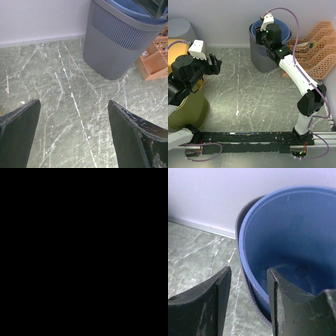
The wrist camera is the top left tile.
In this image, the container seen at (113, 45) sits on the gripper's right.
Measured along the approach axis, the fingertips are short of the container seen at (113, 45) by 31.5 cm.
